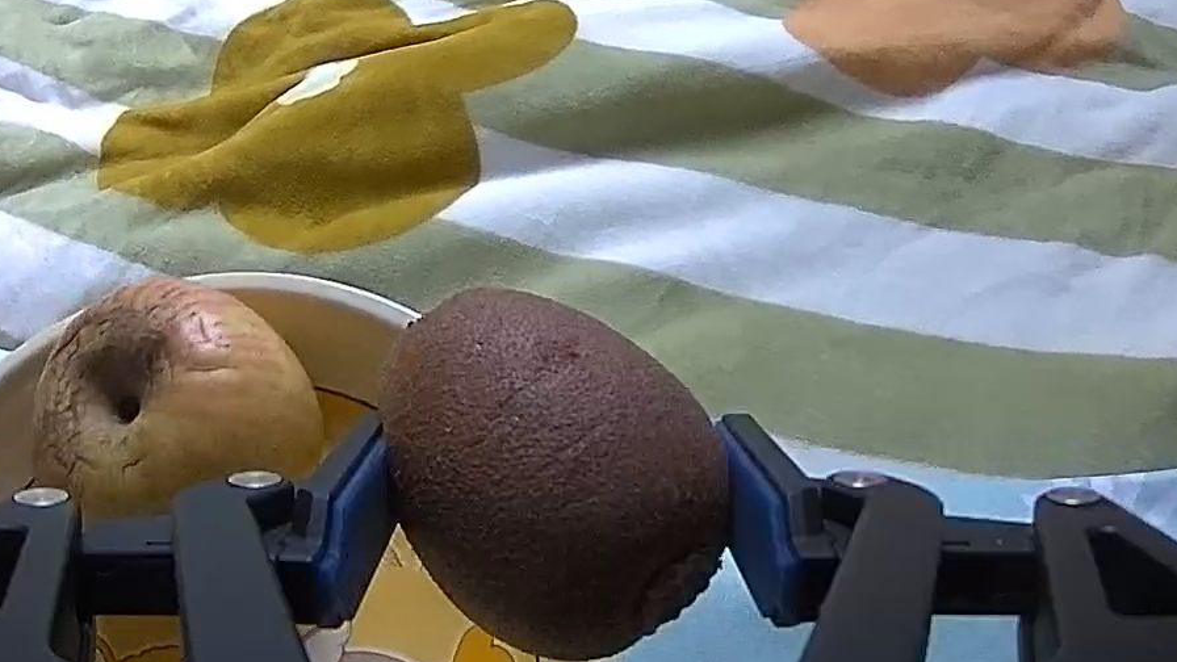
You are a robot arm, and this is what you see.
> What width must the gripper clear to close on the kiwi @ x=555, y=470?
Around 5.3 centimeters, I'd say.
> I'd like the distance from the camera to the kiwi @ x=555, y=470.
Its depth is about 11.6 centimeters.
